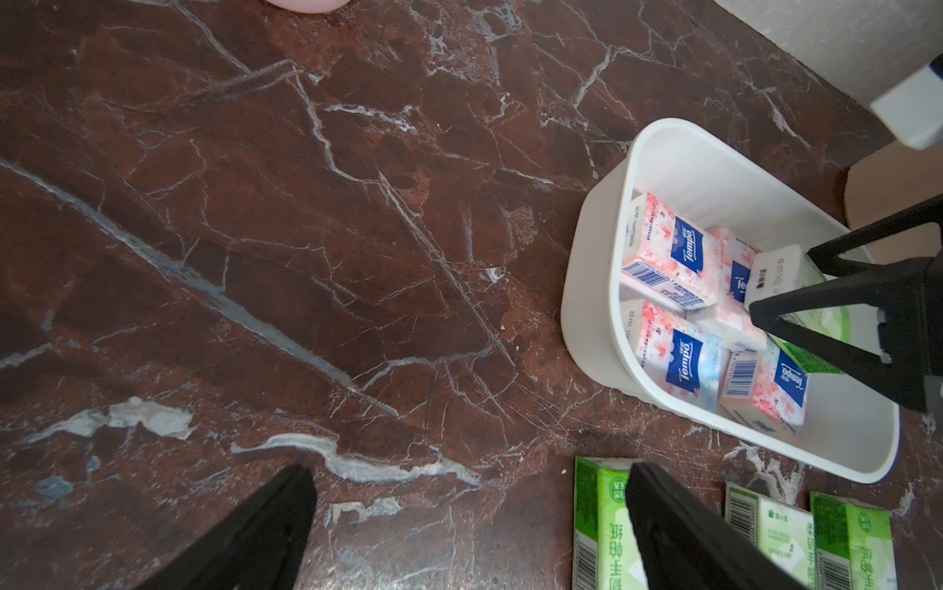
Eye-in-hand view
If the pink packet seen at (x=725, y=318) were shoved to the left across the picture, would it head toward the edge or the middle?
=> the middle
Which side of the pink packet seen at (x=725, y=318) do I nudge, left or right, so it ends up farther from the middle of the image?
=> left
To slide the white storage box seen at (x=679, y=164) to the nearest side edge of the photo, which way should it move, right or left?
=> right
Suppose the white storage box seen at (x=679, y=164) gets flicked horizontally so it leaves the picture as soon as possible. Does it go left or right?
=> right
